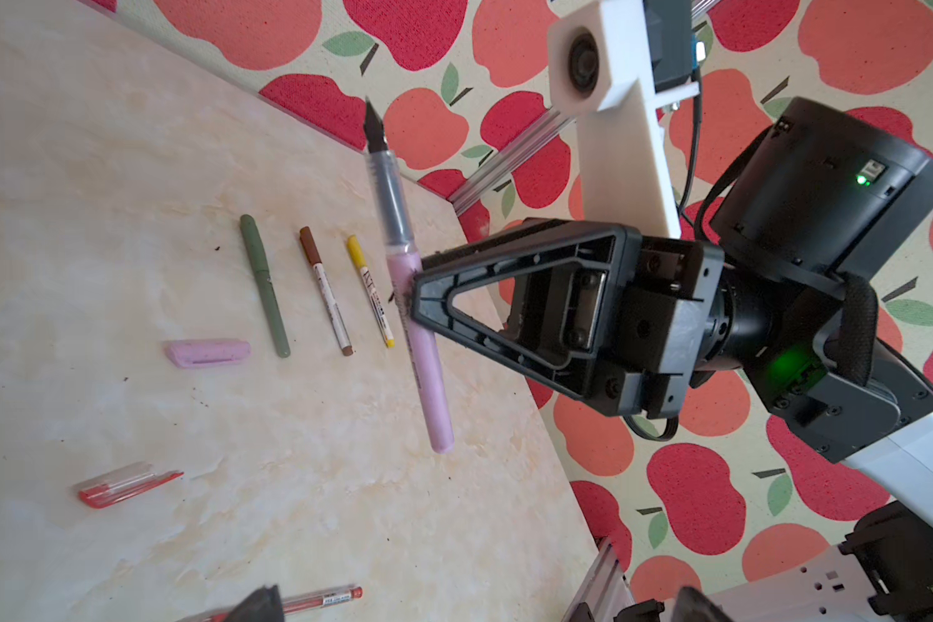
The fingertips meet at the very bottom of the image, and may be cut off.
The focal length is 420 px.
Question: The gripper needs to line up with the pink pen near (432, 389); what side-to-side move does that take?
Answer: Probably 1.5 centimetres left.

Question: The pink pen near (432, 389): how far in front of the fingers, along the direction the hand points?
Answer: 8.2 centimetres.

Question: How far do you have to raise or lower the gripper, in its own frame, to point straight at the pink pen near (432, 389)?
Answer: Approximately 0.7 centimetres up.

